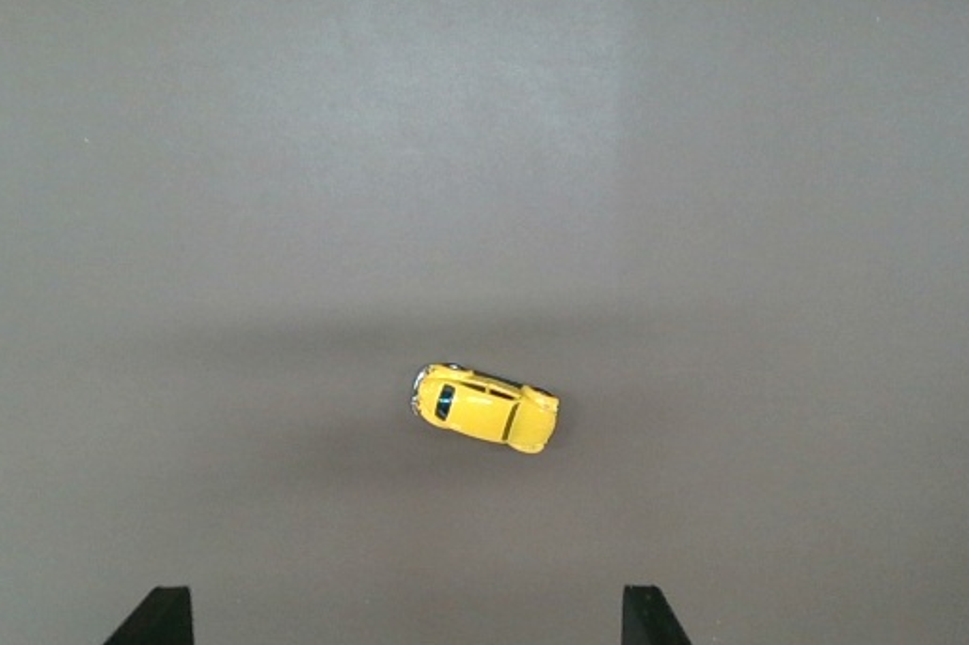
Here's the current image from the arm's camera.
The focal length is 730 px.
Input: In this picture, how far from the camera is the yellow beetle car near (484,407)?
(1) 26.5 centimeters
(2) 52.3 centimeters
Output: (2) 52.3 centimeters
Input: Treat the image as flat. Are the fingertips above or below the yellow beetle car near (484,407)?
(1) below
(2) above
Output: (1) below
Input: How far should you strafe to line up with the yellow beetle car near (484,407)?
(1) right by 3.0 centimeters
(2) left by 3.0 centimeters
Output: (1) right by 3.0 centimeters
